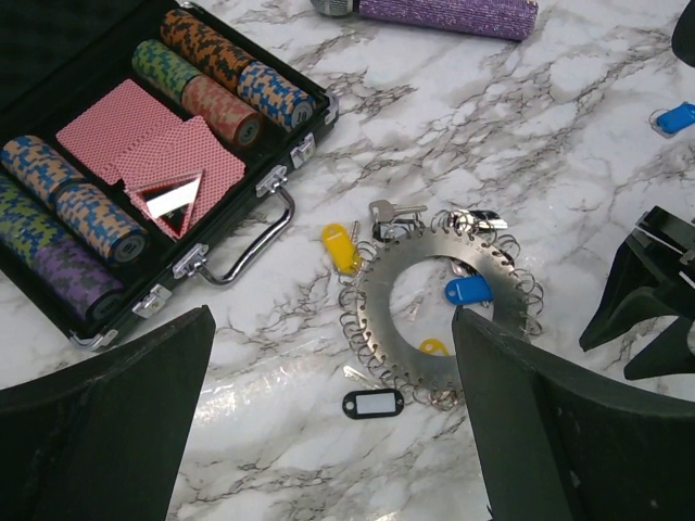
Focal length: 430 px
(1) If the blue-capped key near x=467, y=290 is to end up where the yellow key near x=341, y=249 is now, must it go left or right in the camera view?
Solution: left
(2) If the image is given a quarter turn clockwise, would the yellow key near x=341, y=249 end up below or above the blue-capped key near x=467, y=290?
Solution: above
